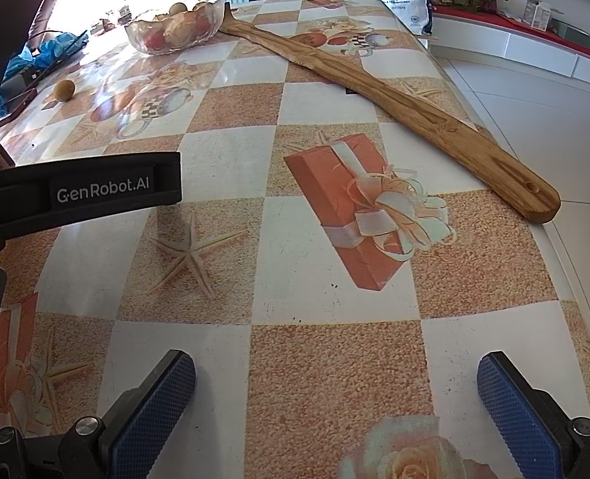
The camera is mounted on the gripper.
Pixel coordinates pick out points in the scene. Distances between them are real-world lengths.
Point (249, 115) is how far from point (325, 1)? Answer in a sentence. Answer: That's roughly 36.4 centimetres.
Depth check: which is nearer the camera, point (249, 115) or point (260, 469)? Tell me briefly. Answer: Going with point (260, 469).
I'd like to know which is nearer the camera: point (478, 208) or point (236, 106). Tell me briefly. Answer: Should be point (478, 208).
